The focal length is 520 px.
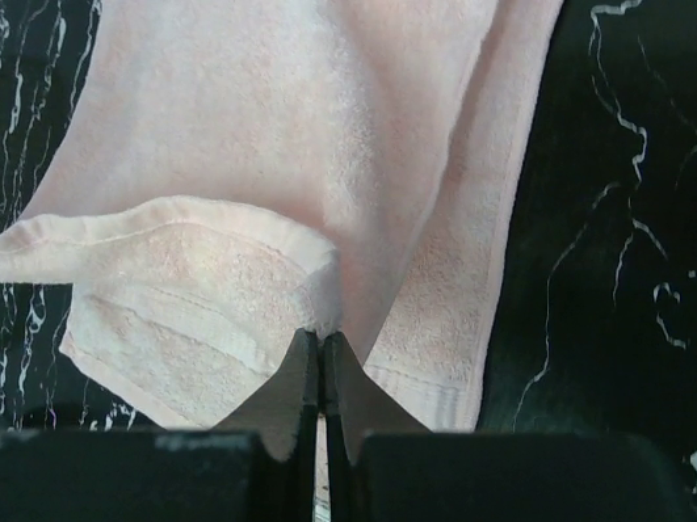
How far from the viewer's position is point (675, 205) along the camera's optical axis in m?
0.188

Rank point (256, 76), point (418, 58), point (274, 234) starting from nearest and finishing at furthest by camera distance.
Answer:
point (274, 234), point (418, 58), point (256, 76)

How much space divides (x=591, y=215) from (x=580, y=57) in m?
0.064

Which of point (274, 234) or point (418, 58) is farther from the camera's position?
point (418, 58)

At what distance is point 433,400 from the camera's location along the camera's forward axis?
0.747 ft

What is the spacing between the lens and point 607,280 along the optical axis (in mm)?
198

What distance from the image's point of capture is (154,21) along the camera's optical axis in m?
0.328

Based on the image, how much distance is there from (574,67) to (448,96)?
0.050 metres

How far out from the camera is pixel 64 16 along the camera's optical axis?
1.350ft

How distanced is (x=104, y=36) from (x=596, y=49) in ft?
1.040

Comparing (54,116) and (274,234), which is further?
(54,116)

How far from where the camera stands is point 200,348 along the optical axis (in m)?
0.267

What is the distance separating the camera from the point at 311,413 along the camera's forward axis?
89 mm

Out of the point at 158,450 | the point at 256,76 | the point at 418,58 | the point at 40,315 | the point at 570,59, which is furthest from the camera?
the point at 40,315

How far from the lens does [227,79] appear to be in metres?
0.286

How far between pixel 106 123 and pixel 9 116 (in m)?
0.180

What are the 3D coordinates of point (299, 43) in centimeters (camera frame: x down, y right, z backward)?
(-10.6, -2.4, -25.2)

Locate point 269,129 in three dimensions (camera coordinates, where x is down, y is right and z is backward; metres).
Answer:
(-0.067, -0.040, -0.262)

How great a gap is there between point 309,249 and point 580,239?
10.8 centimetres

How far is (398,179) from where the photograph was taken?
22.2 cm

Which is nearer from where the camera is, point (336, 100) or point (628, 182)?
point (628, 182)

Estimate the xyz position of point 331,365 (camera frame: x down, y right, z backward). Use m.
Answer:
(0.023, -0.004, -0.113)

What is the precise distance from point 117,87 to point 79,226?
0.456ft
